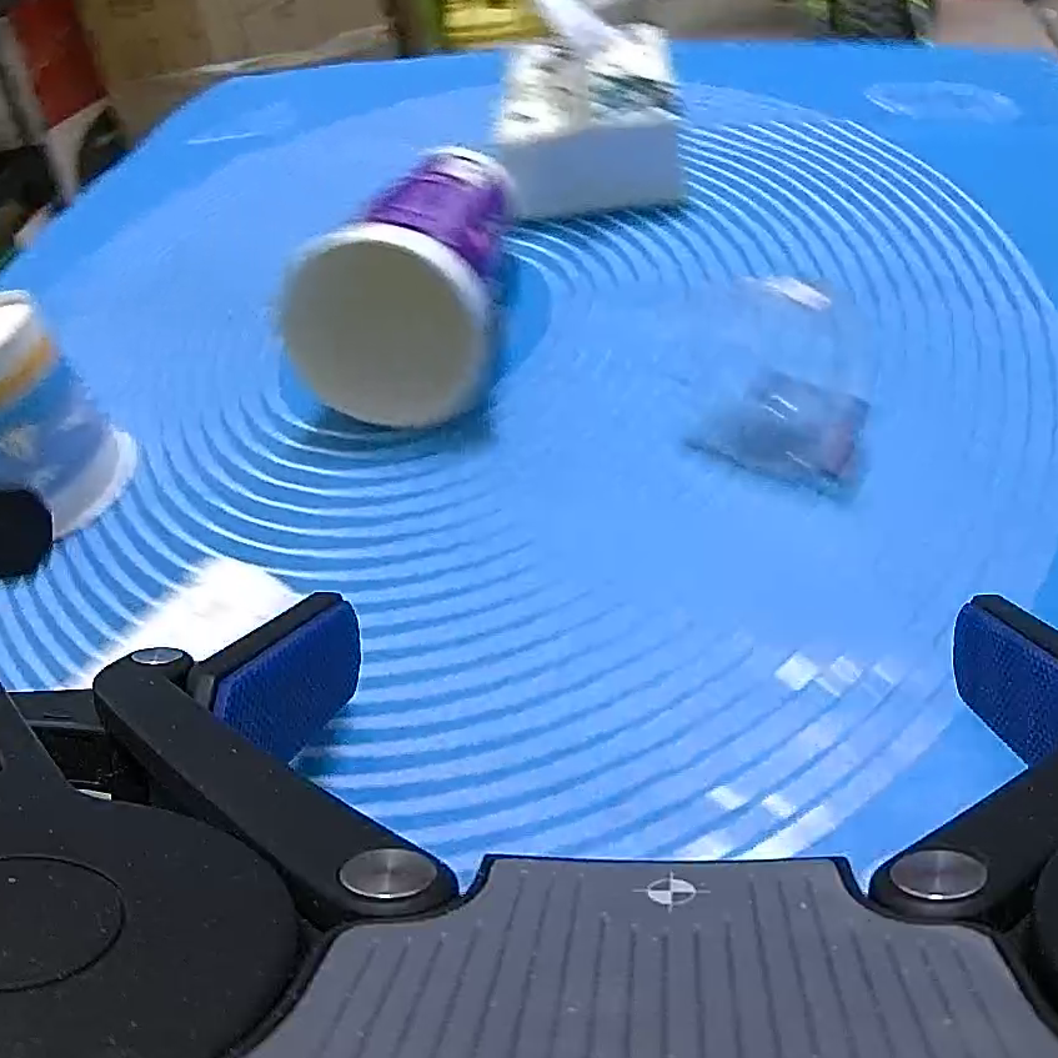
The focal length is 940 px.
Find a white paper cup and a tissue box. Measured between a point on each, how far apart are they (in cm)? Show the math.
White paper cup: pixel (24, 409), depth ~ 29.5 cm
Tissue box: pixel (586, 133), depth ~ 42.8 cm
Offset in the image plane ~ 24.3 cm
Depth offset = 42.8 - 29.5 = 13.3 cm
Straight-line distance = sqrt(offset in the image plane**2 + depth offset**2) = sqrt(24.3**2 + 13.3**2) = 27.7 cm
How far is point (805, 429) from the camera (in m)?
0.33
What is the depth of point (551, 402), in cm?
35.6
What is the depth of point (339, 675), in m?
0.12
